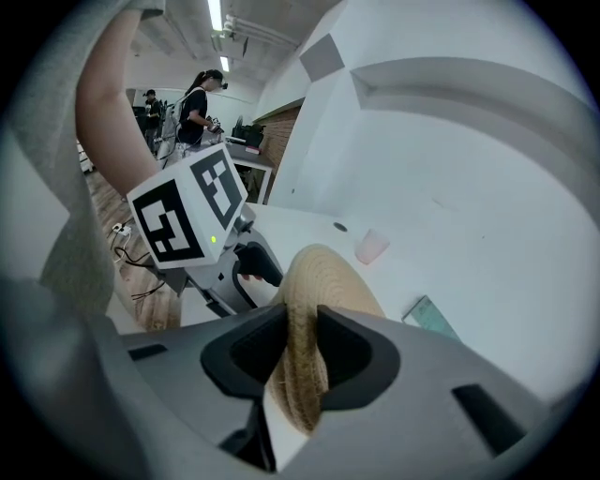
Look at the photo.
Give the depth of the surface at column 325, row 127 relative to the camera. About 0.617 m
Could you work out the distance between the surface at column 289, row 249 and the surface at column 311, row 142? About 0.599 m
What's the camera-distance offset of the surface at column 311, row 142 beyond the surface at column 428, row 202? About 0.287 m
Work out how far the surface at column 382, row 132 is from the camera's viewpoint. About 0.498 m
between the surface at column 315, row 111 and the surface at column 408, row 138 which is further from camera The surface at column 315, row 111
